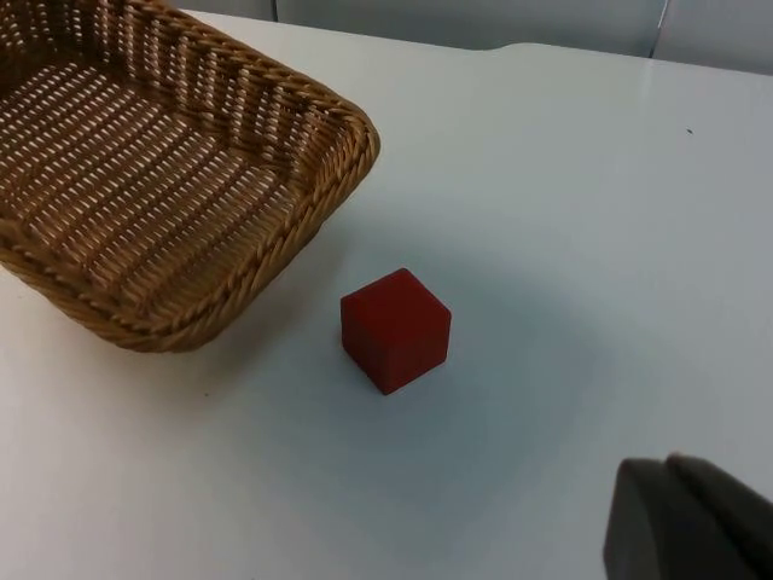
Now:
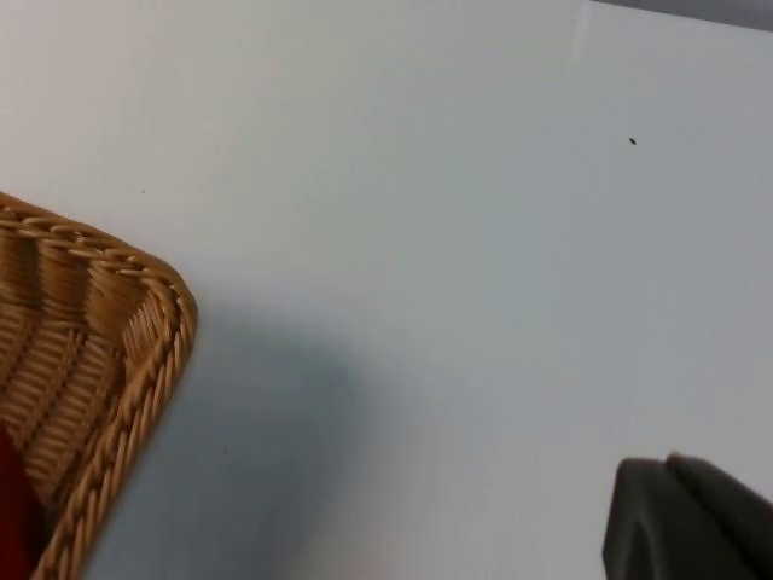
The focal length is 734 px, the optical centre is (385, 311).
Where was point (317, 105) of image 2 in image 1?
[459, 108]
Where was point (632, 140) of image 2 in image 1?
[689, 131]
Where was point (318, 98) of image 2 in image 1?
[460, 104]
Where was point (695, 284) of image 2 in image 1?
[744, 210]
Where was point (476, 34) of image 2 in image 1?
[570, 74]
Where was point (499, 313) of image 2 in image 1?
[598, 220]
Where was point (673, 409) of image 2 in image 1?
[734, 277]
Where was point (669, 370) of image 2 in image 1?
[730, 256]
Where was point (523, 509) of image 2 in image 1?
[624, 327]
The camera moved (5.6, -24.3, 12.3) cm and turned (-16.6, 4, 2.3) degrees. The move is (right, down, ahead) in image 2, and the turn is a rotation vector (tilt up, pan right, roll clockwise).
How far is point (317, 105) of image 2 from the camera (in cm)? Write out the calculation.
Same point in image 1: (459, 108)
Lens distortion: small
Corrected for the turn = (459, 108) rotated by (16.6, -4, -2.3) degrees = (400, -149)
Disparity in y = -149 - 105 = -254 px
Pixels from centre = -149 - 311 = -460 px
Depth = (focal length · move down - pixels from centre · move ahead) / disparity = (734 · (-24.3) - (-460) · 12.3) / (-254) = (-17836.2 - (-5658)) / (-254) = -12178.2 / (-254) = 47.9 cm
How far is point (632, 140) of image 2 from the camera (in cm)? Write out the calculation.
Same point in image 1: (689, 131)
Lens distortion: small
Corrected for the turn = (689, 131) rotated by (16.6, -4, -2.3) degrees = (652, -123)
Disparity in y = -123 - 140 = -263 px
Pixels from centre = -123 - 311 = -434 px
Depth = (focal length · move down - pixels from centre · move ahead) / disparity = (734 · (-24.3) - (-434) · 12.3) / (-263) = (-17836.2 - (-5338.2)) / (-263) = -12498 / (-263) = 47.5 cm
